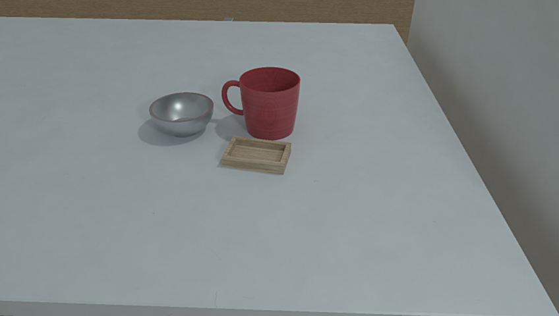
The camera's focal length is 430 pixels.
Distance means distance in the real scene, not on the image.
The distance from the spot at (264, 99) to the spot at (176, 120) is 7.1 inches.
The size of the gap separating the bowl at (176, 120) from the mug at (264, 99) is 0.7 inches.
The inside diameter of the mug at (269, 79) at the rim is 3.7 inches.
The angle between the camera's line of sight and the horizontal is 35 degrees.
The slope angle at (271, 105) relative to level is 87 degrees.
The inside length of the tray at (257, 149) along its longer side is 3.2 inches.
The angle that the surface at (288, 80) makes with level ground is 87 degrees.
